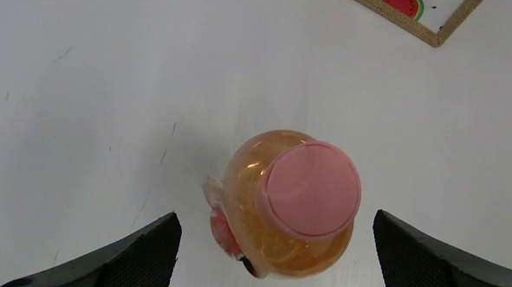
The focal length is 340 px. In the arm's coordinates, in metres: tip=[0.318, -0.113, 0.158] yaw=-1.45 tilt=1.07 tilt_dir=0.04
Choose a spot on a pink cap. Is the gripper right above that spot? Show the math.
Pink cap: at (312, 190)
Where the gripper would land: (276, 220)
Offset right in the image ≈ 0.003 m
Offset up in the image ≈ 0.004 m
Image right, in the arm's axes = (cos(yaw), sin(yaw)) = (cos(-1.45), sin(-1.45)) = (0.121, -0.993)
Image up, in the arm's axes = (-sin(yaw), cos(yaw)) = (0.993, 0.121)
Move = offset right × image right + offset up × image up = 0.003 × (0.121, -0.993) + 0.004 × (0.993, 0.121) = (0.004, -0.002) m
New position = tip + move = (0.318, -0.113) + (0.004, -0.002) = (0.322, -0.115) m
Distance to move = √(0.004² + (-0.002)²) = 0.004 m
Lined up (within 0.02 m)? 0.004 < 0.02, so yes
